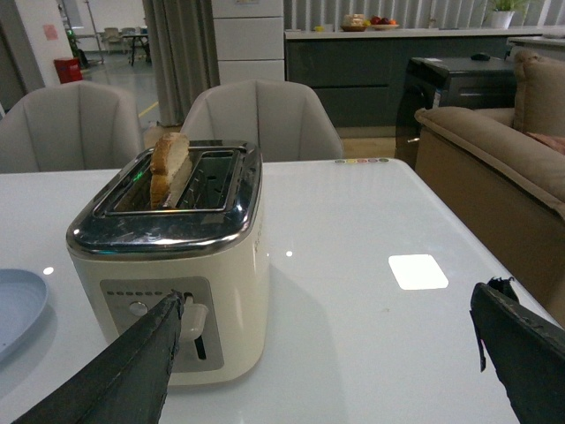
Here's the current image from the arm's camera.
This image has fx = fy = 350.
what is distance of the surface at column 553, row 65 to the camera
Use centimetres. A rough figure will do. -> 151 centimetres
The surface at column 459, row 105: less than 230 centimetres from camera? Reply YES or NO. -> YES
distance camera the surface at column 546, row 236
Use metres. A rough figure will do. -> 0.99 metres
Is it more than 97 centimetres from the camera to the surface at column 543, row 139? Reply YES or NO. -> YES
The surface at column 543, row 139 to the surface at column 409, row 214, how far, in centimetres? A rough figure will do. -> 96 centimetres
